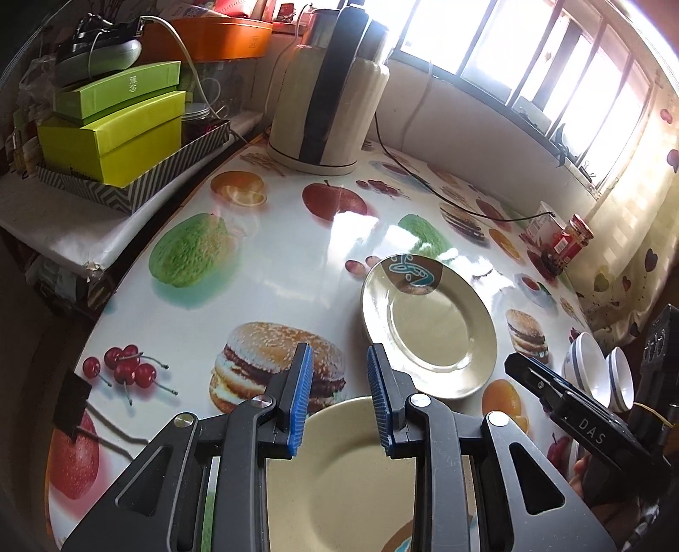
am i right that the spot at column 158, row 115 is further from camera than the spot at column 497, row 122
nope
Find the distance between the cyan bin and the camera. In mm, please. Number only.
cyan bin not visible
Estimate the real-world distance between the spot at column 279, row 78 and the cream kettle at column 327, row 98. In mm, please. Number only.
279
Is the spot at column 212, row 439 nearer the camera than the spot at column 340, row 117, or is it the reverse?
spot at column 212, row 439
